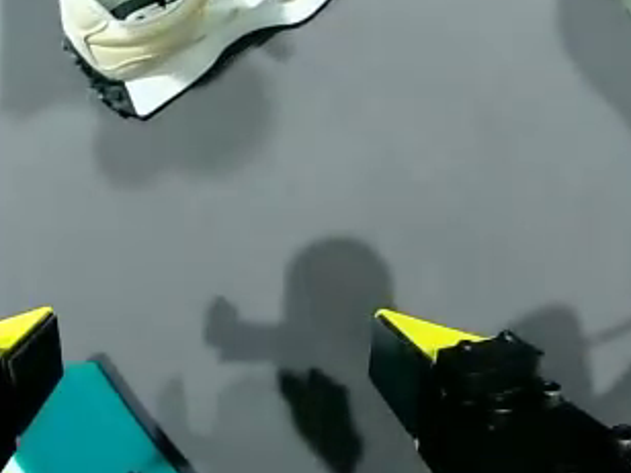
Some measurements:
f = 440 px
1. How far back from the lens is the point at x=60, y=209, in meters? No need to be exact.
0.30 m
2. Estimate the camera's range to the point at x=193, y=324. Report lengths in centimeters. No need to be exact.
29 cm
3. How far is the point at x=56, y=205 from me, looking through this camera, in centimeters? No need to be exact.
30 cm
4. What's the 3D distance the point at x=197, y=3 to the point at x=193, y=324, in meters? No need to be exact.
0.22 m
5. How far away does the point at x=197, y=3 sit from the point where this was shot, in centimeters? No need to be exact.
25 cm
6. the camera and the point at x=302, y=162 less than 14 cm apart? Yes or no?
no
